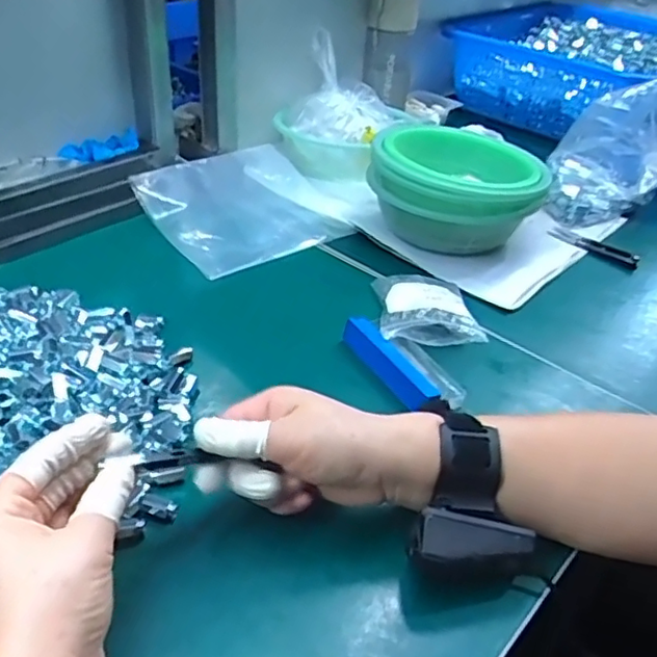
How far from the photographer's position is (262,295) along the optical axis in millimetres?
612

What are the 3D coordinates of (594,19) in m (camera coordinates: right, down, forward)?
(0.478, -0.556, 1.157)

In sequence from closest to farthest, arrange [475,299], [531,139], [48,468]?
[48,468] → [475,299] → [531,139]

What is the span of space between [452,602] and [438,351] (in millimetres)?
219

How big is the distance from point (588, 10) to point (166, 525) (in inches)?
47.74

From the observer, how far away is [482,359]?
54.5cm

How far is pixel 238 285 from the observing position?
61.5 cm

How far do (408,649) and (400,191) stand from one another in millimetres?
429

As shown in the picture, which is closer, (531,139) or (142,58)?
(142,58)

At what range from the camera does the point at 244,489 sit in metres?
0.369

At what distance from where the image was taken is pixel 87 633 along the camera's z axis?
272 mm

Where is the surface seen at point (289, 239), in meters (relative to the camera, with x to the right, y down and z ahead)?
(-0.042, -0.096, 0.696)

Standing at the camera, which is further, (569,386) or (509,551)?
(569,386)

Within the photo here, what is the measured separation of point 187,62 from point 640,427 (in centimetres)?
93.4

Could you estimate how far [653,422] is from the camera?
402mm

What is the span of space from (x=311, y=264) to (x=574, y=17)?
88.2cm

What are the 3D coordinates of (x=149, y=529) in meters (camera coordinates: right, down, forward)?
(-0.109, 0.123, 0.392)

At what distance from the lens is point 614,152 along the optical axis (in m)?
0.825

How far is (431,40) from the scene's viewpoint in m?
0.983

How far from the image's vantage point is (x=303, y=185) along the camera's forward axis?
765 millimetres

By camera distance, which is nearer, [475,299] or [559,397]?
[559,397]

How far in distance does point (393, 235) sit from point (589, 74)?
446mm

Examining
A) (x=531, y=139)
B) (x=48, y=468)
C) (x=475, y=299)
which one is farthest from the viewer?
(x=531, y=139)
